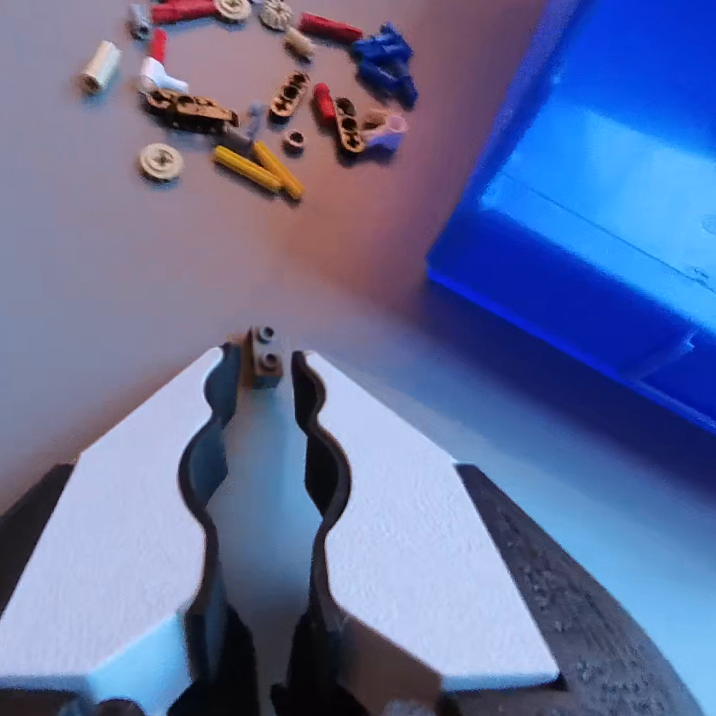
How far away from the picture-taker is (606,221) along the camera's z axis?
236mm

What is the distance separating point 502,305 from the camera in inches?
6.66

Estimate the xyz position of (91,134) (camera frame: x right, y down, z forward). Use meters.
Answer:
(-0.086, -0.069, 0.173)

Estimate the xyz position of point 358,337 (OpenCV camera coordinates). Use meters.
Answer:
(-0.003, -0.005, 0.177)

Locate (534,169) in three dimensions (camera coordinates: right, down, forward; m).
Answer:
(0.062, -0.068, 0.233)

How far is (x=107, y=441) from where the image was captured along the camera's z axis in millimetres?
93

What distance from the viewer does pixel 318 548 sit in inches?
3.05

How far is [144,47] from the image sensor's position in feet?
0.64

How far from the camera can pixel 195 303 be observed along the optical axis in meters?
0.16

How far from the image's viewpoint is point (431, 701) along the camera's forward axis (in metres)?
0.06

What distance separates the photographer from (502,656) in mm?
66

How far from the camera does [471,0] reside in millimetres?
265
